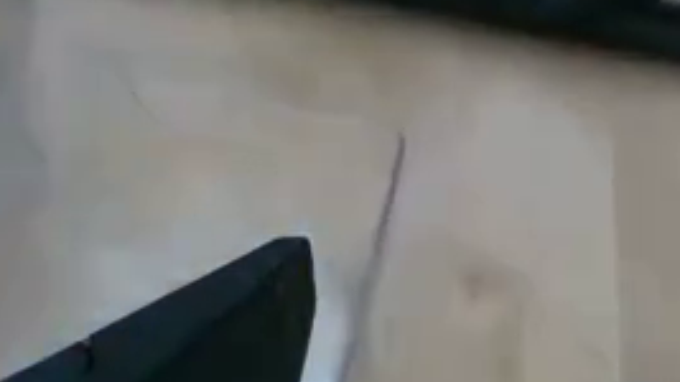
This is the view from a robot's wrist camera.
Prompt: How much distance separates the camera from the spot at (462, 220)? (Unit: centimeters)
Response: approx. 43.4 cm

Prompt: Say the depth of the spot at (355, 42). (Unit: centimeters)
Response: approx. 54.1 cm

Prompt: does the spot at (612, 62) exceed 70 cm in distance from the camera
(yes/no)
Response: no

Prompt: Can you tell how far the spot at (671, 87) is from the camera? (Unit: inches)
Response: approx. 20.5 in

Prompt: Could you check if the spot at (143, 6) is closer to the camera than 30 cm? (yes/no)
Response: no

